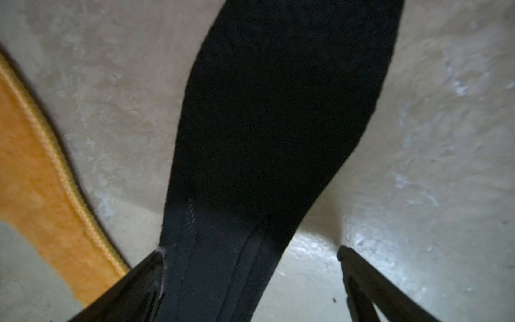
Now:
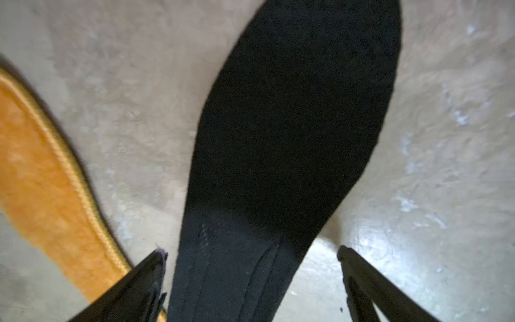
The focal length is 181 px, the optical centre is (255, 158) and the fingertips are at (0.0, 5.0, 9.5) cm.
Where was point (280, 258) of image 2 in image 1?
[269, 236]
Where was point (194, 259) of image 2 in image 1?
[180, 237]
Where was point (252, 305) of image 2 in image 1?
[239, 285]
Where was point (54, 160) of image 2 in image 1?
[27, 127]
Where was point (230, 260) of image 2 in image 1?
[218, 237]
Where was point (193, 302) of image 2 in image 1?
[178, 282]
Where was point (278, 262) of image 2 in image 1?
[267, 240]
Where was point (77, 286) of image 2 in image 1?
[54, 267]
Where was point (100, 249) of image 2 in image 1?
[79, 227]
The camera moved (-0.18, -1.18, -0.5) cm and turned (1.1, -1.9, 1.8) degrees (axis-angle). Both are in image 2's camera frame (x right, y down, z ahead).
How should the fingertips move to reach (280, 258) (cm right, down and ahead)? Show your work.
Match in image 1: (269, 236)
Lens distortion: small
With the camera's turn undone = (269, 236) rotated by (-1.1, 1.9, -1.8) degrees = (278, 240)
Disparity in y = 240 − 258 = -18 px
Pixels from centre = 240 − 158 = 82 px
Depth = (focal length × move down − pixels from centre × move ahead) / disparity = (181 × (-1.18) − 82 × (-0.5)) / (-18) = (-213.58 − (-41)) / (-18) = -172.58 / (-18) = 9.6 cm
Right of the camera ≈ 1.3 cm
Down from the camera ≈ 5.0 cm
From the fingertips = (right, down, depth) − fingertips = (1.3, 5.0, 9.6) − (0.0, 5.0, 9.5) = (1.3, 0.0, 0.1) cm
Would the fingertips close on that exact spot? yes
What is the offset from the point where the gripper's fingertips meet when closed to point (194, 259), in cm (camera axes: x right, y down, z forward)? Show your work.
Match in image 1: (180, 237)
Lens distortion: small, but non-square pixels can throw off triangulation
Depth ≈ 11.3 cm
Right of the camera ≈ -3.8 cm
Down from the camera ≈ 6.0 cm
From the fingertips = (right, down, depth) − fingertips = (-3.8, 6.0, 11.3) − (0.0, 5.0, 9.5) = (-3.8, 1.0, 1.8) cm
Would the fingertips close on that exact spot? maybe
